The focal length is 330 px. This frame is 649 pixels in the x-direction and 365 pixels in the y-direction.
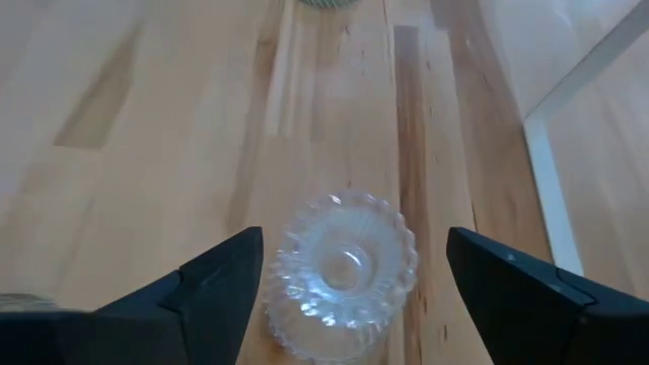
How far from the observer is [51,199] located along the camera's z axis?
7.26 inches

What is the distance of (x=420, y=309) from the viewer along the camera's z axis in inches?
6.75

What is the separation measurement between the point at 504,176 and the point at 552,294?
0.529ft

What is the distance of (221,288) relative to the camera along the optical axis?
0.239 ft

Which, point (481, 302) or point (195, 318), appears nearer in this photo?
point (195, 318)

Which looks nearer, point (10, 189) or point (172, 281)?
point (172, 281)

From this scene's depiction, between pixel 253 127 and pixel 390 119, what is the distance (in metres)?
0.092

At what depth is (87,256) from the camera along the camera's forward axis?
173 millimetres

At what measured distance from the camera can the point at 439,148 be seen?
214 mm

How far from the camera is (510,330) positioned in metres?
0.076

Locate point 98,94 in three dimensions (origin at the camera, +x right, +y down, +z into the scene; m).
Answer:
(-0.153, -0.059, 0.216)

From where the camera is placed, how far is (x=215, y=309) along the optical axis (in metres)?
0.070

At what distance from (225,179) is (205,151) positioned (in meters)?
0.024

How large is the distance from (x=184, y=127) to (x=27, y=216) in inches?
3.80

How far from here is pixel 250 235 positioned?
0.095 m

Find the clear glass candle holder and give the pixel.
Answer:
(341, 266)

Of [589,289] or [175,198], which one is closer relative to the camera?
[589,289]

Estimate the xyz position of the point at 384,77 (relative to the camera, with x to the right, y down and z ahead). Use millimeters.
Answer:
(40, -77, 237)
